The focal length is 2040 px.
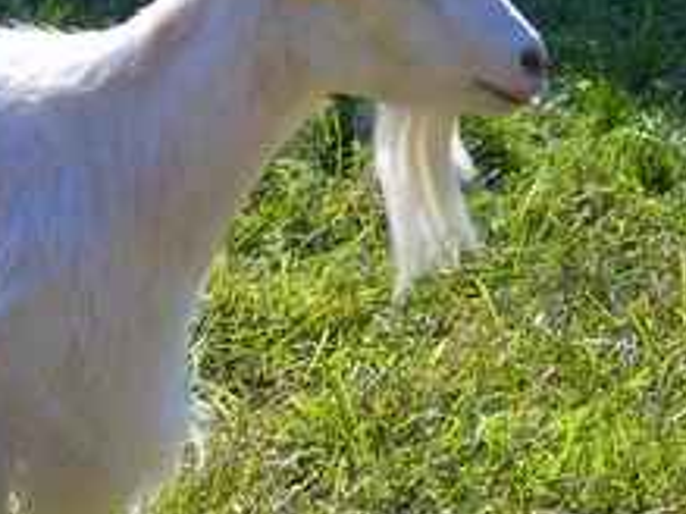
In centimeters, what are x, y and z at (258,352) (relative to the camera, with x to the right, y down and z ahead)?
(-20, 22, 476)

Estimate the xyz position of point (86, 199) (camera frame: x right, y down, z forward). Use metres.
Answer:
(-0.42, -0.09, 3.30)

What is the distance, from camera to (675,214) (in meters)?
5.52

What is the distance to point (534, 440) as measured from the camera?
4.51m

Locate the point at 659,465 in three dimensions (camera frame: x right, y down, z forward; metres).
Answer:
(0.68, 0.45, 4.47)

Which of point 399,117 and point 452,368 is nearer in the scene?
point 399,117

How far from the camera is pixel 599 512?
14.3 ft

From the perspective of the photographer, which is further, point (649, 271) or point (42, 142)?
point (649, 271)

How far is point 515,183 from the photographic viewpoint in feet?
18.4

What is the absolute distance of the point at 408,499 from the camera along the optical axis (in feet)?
14.4

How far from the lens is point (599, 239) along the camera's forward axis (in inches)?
211

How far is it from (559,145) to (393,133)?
2191 mm

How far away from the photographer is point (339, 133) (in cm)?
565

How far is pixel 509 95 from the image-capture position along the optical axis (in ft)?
10.9

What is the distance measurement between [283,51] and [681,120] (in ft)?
9.64

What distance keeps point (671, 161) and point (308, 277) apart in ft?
4.14

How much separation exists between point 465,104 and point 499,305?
1792mm

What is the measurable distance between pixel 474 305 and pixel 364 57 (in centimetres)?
182

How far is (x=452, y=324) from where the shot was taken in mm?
4986

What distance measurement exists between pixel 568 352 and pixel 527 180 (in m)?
0.84

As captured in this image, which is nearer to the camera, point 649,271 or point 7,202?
point 7,202
